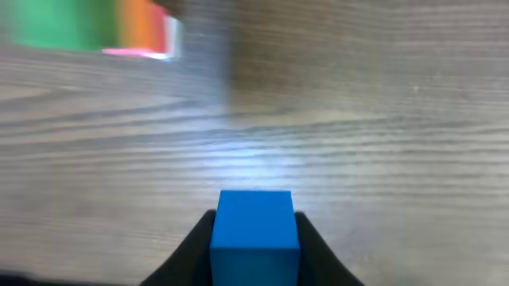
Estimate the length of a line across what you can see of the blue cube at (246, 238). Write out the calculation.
Physical span: about 2.5 cm
Edge pixels: (211, 238), (297, 238)
Apparent span = 297 - 211 = 86 px
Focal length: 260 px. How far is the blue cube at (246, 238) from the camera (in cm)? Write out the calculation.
Depth = focal length * physical span / apparent span = 260 * 2.5 / 86 = 7.6 cm
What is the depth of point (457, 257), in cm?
23.8
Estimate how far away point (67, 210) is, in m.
0.24
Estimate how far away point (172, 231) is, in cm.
24.2
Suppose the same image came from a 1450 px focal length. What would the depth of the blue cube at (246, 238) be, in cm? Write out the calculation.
Depth = focal length * physical span / apparent span = 1450 * 2.5 / 86 = 42.2 cm
